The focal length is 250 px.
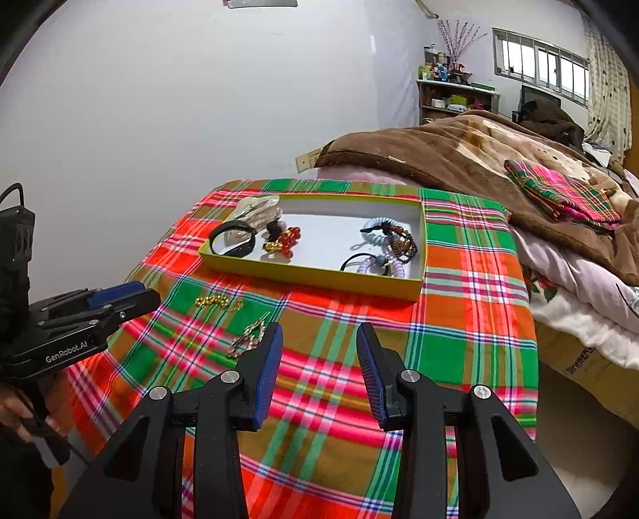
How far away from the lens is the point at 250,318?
253 mm

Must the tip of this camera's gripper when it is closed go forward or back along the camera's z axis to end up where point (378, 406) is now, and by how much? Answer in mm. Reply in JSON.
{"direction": "back", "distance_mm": 58}

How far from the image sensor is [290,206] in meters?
0.38

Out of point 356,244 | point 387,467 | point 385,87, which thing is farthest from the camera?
point 385,87

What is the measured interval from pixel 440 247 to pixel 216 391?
0.30 meters

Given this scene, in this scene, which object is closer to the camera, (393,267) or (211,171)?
(393,267)

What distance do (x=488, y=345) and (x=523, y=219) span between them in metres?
0.33

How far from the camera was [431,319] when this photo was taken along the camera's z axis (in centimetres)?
21.6

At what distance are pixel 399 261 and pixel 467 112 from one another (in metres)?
1.59

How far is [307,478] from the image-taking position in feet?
0.44

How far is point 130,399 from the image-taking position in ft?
0.60

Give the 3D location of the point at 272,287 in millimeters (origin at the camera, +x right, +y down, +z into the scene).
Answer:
(-51, 22, 279)

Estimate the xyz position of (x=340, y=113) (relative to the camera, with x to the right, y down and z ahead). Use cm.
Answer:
(13.5, -92.6, 125.3)

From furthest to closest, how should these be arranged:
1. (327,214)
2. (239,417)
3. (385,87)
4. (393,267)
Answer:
(385,87) > (327,214) > (393,267) > (239,417)

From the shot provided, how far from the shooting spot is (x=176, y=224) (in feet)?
1.43

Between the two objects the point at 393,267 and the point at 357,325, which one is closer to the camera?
the point at 357,325

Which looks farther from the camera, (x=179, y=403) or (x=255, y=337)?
(x=255, y=337)

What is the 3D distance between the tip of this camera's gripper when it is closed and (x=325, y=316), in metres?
0.11

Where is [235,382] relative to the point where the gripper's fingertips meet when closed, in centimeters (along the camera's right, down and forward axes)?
(-2.9, 0.2, -5.5)

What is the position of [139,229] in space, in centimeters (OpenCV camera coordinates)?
(-71.1, -15.7, 78.8)

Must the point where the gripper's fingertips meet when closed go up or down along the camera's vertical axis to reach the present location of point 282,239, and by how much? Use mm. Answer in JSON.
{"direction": "up", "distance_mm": 71}

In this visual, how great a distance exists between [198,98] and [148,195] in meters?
0.44

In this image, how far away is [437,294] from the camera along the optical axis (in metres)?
0.24

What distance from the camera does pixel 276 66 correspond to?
2.814 ft

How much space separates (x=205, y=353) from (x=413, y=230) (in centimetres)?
29.6

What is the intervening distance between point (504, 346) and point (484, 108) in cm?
228.7

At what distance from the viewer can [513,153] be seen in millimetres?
585
